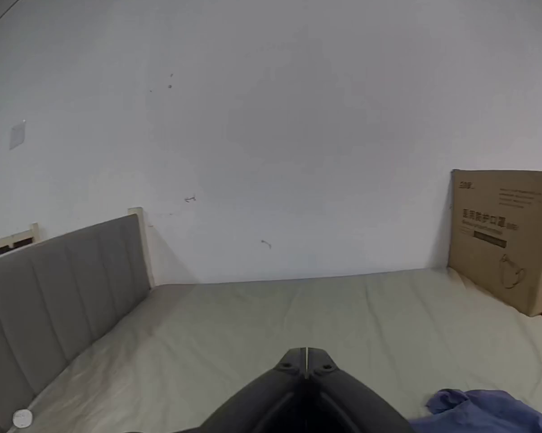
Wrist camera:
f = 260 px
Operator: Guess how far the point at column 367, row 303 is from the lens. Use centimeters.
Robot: 81.8
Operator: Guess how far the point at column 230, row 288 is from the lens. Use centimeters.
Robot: 107.3
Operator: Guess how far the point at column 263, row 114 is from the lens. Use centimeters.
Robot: 107.7
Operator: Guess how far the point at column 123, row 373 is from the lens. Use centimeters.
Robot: 52.3
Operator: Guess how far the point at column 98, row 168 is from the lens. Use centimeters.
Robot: 115.6
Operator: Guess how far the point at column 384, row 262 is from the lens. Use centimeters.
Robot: 112.5
